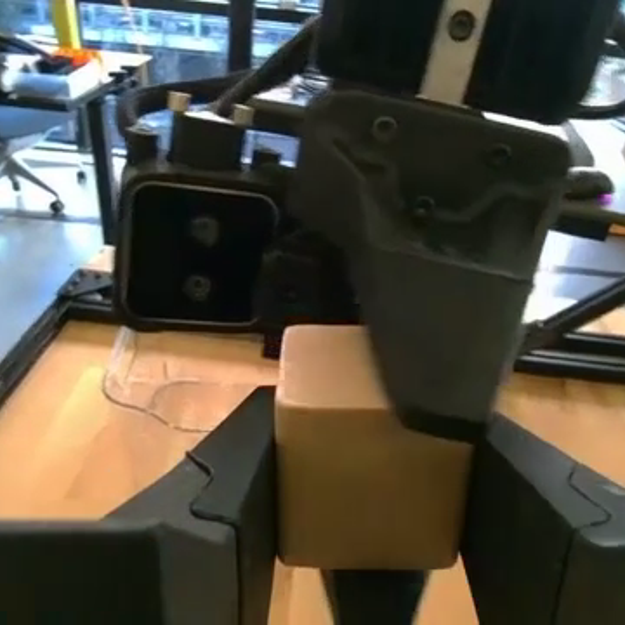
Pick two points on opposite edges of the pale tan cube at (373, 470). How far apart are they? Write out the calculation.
Physical span ~ 3.3 cm
Opposite edges: (373, 363), (373, 568)
Span in pixels = 568 - 363 = 205 px
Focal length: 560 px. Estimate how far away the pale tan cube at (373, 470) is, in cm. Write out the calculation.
Distance from the camera = focal length * physical span / span in pixels = 560 * 3.3 / 205 = 9.0 cm
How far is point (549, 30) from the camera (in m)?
0.13
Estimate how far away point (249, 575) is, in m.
0.06
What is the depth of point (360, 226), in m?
0.13
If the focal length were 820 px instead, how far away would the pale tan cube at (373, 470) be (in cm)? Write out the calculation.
Distance from the camera = focal length * physical span / span in pixels = 820 * 3.3 / 205 = 13.2 cm
